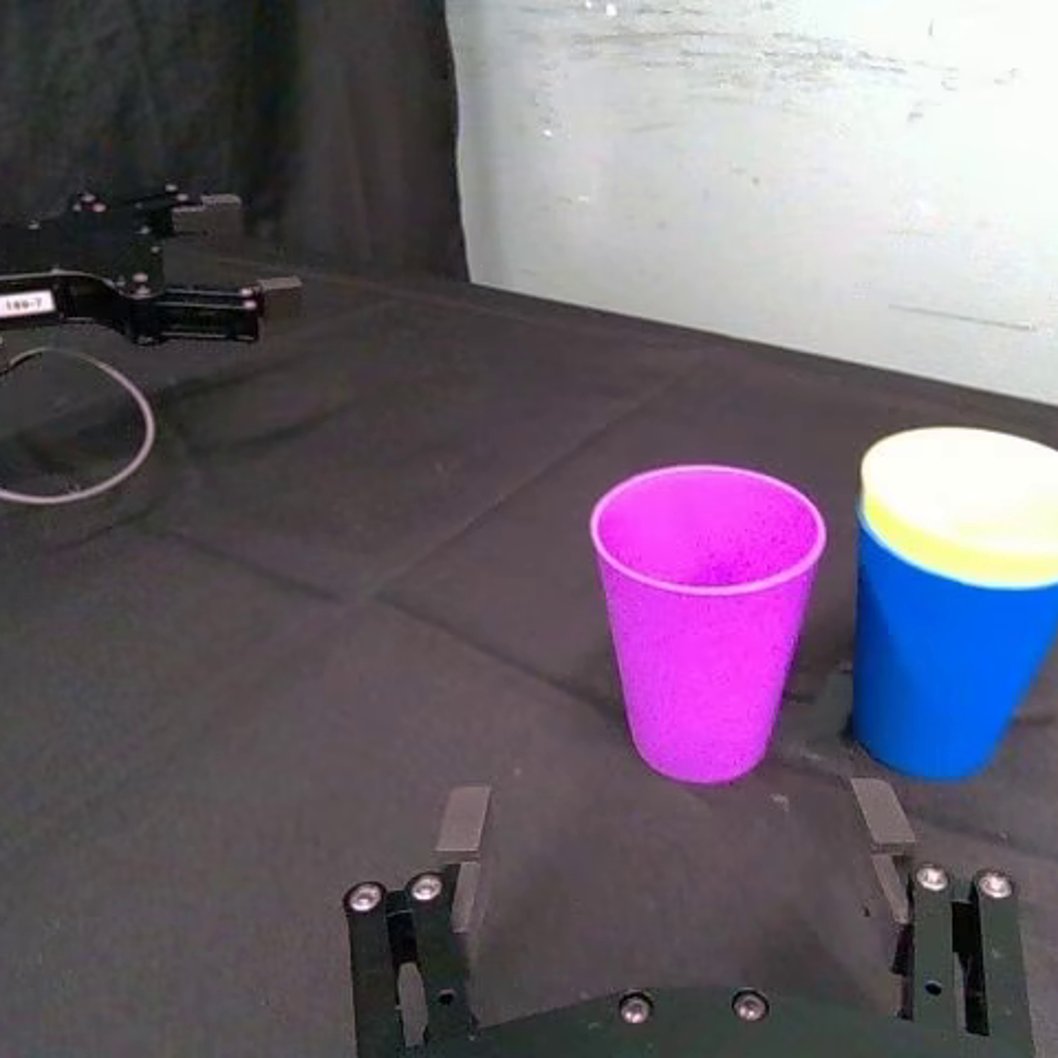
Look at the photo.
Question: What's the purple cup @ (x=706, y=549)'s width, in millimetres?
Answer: 55 millimetres

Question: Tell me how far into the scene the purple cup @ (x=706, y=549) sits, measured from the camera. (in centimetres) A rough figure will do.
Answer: 28 centimetres

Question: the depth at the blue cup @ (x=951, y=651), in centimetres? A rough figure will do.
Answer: 23 centimetres

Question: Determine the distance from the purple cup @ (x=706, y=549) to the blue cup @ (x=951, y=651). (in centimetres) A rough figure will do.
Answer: 8 centimetres

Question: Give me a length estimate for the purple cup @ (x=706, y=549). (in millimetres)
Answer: 93 millimetres

